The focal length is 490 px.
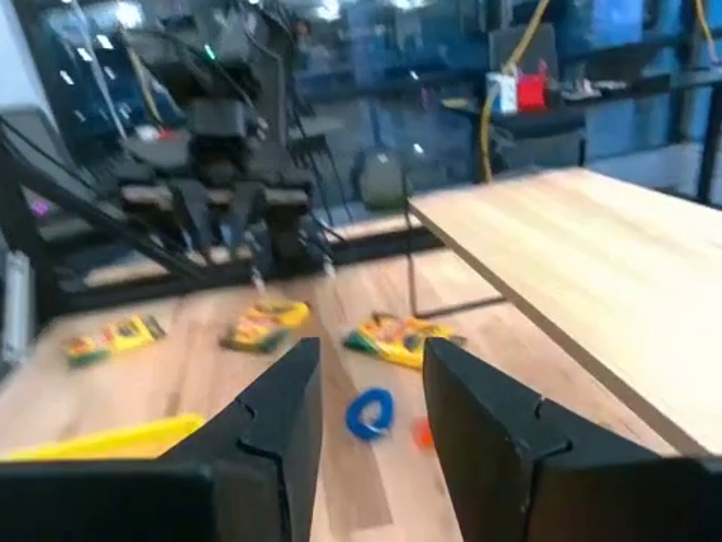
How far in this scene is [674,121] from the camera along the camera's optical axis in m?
3.656

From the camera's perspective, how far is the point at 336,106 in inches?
138.34

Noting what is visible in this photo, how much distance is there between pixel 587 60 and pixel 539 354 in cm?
235.7

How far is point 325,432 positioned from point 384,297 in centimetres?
25.0

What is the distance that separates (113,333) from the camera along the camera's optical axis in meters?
0.616

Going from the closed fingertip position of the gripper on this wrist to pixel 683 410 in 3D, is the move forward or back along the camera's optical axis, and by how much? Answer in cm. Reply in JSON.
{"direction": "forward", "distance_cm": 9.6}

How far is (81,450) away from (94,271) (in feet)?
1.830

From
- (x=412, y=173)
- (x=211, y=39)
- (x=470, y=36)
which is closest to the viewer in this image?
(x=211, y=39)

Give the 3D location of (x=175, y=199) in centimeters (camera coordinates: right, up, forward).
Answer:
(-17.0, 6.5, 43.7)

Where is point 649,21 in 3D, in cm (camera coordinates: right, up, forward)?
(166.6, 144.6, 287.7)

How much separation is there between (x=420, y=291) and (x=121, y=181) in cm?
37.7

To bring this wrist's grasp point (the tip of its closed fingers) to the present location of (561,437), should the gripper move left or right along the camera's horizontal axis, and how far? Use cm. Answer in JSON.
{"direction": "right", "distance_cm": 2.0}

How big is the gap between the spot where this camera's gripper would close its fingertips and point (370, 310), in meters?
0.499

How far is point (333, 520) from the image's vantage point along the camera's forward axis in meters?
0.338

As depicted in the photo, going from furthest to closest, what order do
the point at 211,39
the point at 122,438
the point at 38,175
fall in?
1. the point at 38,175
2. the point at 211,39
3. the point at 122,438

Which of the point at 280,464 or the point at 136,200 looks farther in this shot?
the point at 136,200

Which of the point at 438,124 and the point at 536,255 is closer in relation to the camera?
the point at 536,255

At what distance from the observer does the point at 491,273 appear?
13.68 inches

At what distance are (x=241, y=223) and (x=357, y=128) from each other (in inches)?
128.97

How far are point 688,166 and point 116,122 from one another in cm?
387.7

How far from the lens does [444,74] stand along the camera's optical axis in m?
3.342

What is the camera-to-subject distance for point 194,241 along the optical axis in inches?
17.06

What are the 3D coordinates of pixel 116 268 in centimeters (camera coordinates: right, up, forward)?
(-43.0, 0.4, 83.4)

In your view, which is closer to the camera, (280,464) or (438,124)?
(280,464)

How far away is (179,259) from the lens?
714 millimetres

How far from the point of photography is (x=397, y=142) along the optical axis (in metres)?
3.548

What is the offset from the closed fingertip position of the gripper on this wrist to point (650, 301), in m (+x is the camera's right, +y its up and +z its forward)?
(0.159, 0.001, 0.174)
